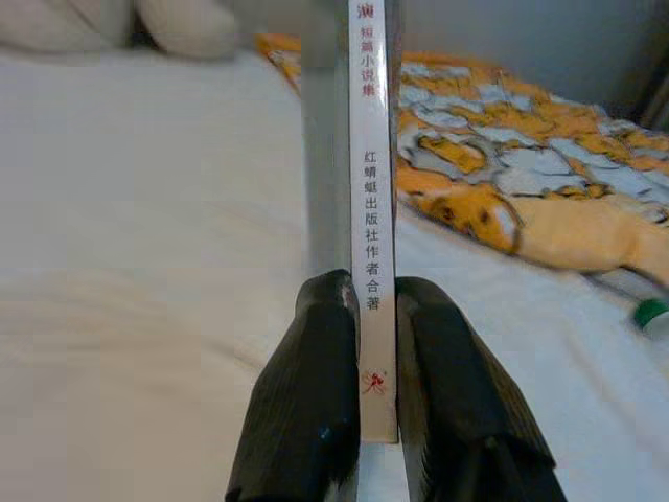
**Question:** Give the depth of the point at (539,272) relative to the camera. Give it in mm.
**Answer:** 431 millimeters

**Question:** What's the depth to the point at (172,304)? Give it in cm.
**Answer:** 32.6 centimeters

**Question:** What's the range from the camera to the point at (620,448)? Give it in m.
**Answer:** 0.277 meters

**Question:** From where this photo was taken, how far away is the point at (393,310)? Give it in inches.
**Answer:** 3.5 inches

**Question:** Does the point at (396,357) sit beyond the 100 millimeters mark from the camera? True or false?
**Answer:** false

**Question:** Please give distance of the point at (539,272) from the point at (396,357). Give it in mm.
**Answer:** 394 millimeters

